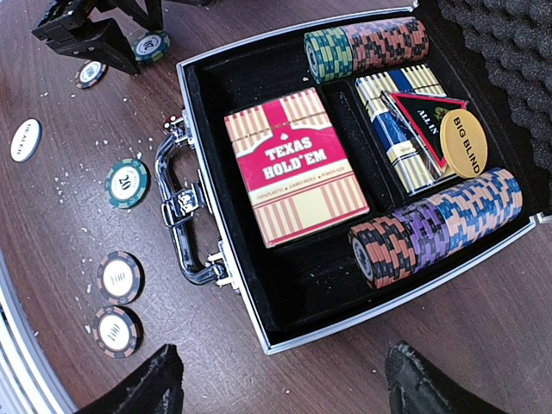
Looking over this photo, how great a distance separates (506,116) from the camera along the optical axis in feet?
0.528

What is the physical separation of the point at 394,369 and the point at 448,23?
0.245 m

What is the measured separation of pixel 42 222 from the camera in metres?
0.202

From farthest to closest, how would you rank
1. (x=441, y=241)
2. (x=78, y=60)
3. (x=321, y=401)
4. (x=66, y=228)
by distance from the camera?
1. (x=78, y=60)
2. (x=66, y=228)
3. (x=321, y=401)
4. (x=441, y=241)

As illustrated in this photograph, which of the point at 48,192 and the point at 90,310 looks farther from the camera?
the point at 48,192

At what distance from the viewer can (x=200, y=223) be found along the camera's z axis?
7.77 inches

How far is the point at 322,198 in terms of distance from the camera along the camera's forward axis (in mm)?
172

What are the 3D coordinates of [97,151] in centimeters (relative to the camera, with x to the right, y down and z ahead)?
(-15.7, -4.6, 21.4)

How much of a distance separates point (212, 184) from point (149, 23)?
193mm

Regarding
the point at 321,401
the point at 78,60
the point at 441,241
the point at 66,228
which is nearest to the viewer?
the point at 441,241

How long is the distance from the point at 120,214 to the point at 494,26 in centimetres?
30.2

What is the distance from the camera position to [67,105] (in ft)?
0.745

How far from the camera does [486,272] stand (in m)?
0.182

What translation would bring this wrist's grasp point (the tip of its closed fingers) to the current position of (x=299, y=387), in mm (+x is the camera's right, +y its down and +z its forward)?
(11, 68, 79)

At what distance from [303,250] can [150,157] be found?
0.443 feet

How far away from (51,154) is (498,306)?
411 mm

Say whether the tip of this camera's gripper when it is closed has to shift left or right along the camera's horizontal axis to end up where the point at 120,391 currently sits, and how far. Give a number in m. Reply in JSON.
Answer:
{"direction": "left", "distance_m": 0.044}

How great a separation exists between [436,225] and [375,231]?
0.119ft

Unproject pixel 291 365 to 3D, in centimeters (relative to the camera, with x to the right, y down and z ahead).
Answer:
(0.7, 10.6, 17.5)

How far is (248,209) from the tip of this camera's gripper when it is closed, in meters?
0.099

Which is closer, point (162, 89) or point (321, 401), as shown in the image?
point (321, 401)

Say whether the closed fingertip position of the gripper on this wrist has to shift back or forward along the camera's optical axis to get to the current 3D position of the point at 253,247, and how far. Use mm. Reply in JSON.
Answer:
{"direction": "forward", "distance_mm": 71}

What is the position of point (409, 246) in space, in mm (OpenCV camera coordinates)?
(69, 22, 146)

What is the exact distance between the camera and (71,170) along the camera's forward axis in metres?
0.211

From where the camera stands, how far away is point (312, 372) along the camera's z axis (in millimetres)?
173

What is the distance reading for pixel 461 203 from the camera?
0.495 ft

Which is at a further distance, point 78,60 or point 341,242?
point 78,60
